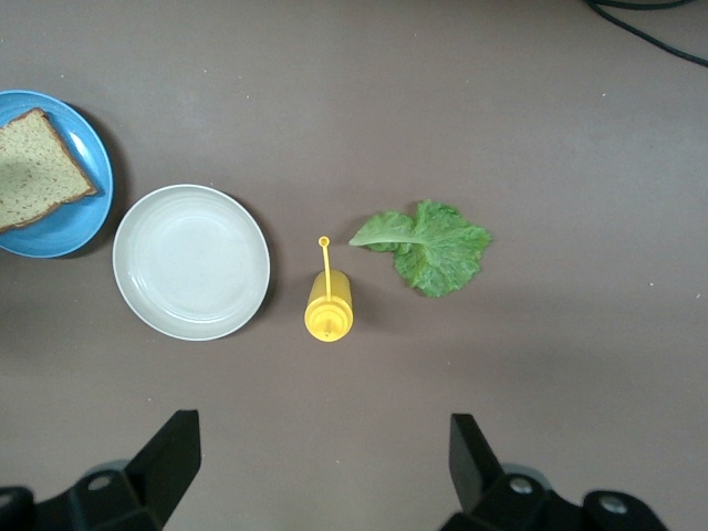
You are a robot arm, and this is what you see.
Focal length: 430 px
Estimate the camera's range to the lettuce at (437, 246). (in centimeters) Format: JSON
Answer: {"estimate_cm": 53.0}
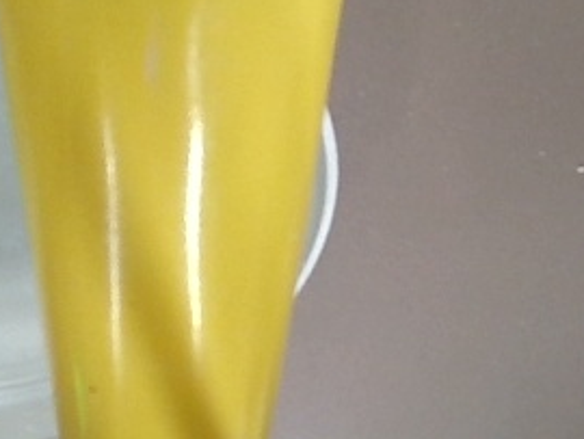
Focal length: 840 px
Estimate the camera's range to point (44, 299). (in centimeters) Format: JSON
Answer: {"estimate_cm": 9.7}
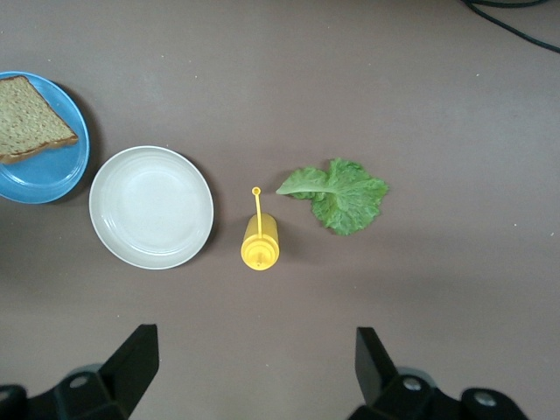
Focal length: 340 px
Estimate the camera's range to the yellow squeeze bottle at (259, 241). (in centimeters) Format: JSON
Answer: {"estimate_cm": 41.3}
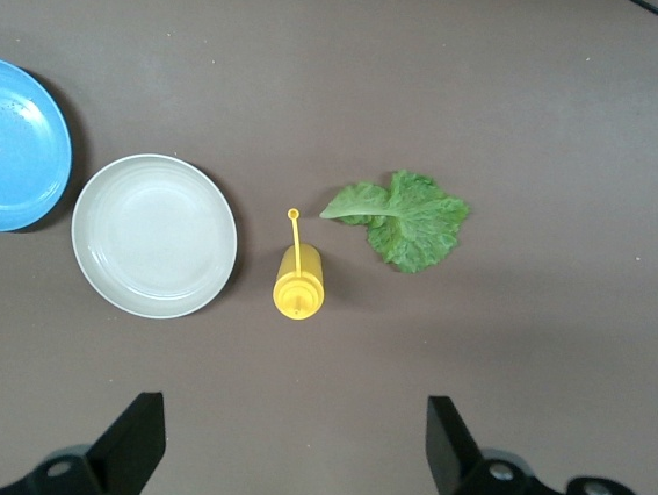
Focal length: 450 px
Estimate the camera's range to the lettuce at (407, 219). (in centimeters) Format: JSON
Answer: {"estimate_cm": 52.9}
